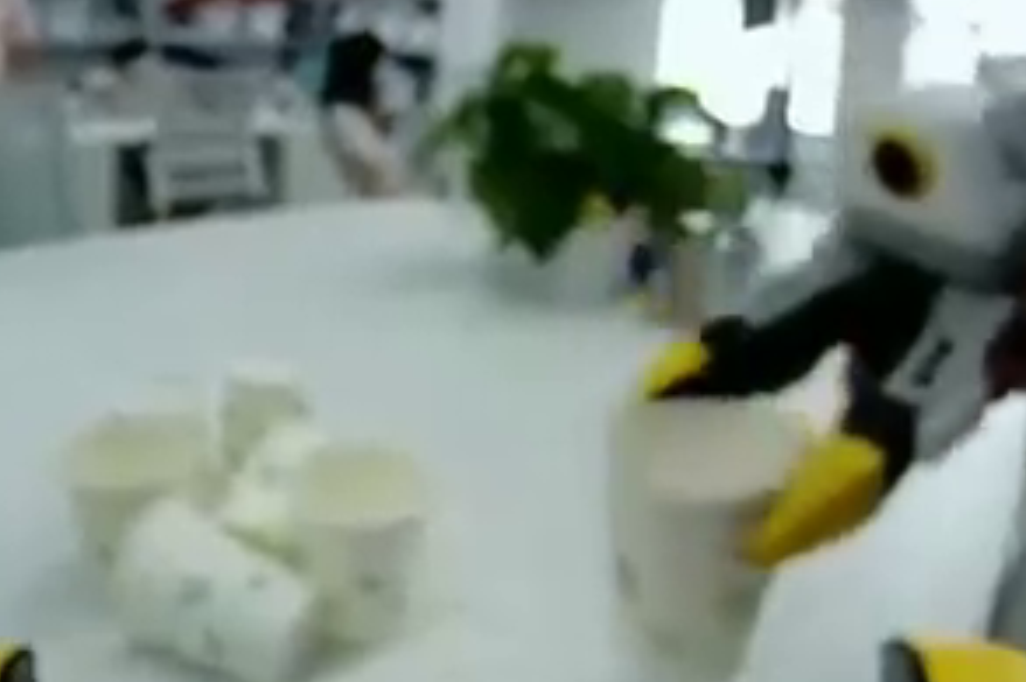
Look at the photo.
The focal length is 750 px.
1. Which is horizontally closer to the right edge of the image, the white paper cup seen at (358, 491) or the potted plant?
the potted plant
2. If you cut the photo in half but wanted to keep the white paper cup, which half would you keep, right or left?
left
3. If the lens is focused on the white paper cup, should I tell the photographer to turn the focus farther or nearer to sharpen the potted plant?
farther
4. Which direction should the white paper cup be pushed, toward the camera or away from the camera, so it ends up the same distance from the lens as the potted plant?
away from the camera
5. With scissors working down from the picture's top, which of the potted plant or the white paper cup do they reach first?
the potted plant
